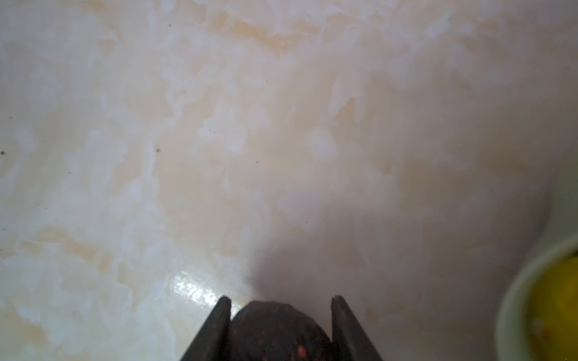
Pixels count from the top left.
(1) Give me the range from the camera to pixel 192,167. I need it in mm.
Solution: around 121 millimetres
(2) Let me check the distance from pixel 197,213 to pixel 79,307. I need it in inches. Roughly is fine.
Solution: around 3 inches
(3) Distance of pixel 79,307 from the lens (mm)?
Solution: around 120 millimetres
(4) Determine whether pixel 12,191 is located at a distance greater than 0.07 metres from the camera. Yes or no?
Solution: yes
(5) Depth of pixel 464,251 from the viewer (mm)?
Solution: around 111 millimetres
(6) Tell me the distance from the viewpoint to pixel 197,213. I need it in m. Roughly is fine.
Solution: around 0.12 metres
